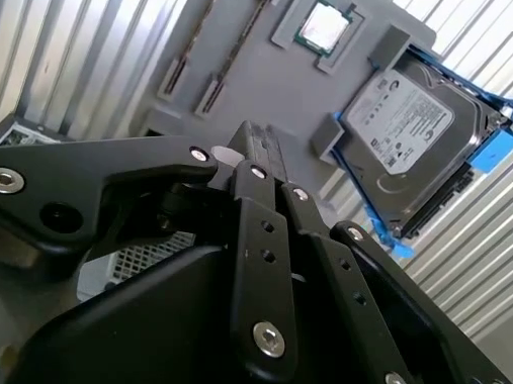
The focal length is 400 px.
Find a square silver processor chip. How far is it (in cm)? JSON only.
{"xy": [324, 26], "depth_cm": 32.6}
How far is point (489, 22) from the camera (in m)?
0.353
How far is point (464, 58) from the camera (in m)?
0.369
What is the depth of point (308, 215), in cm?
11.3
